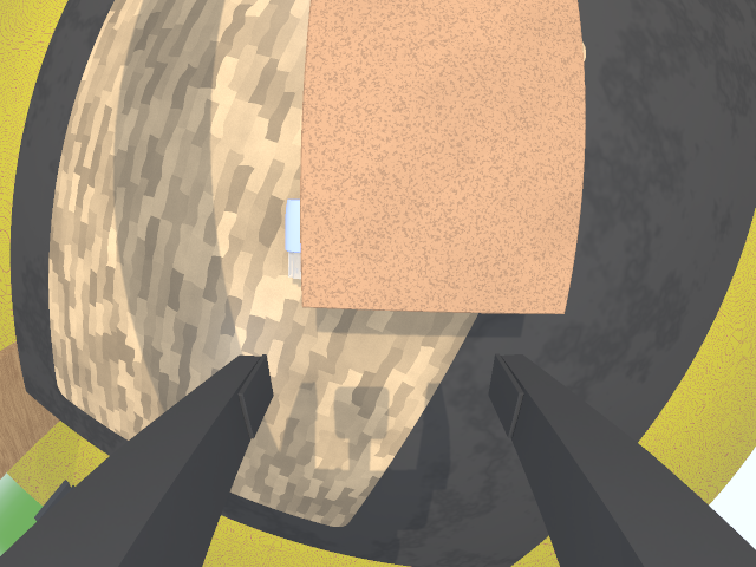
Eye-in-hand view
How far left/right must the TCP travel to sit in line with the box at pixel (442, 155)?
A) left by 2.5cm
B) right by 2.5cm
B) right by 2.5cm
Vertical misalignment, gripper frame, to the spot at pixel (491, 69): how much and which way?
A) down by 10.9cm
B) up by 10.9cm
B) up by 10.9cm
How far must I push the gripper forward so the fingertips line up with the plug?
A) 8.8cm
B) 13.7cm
A) 8.8cm
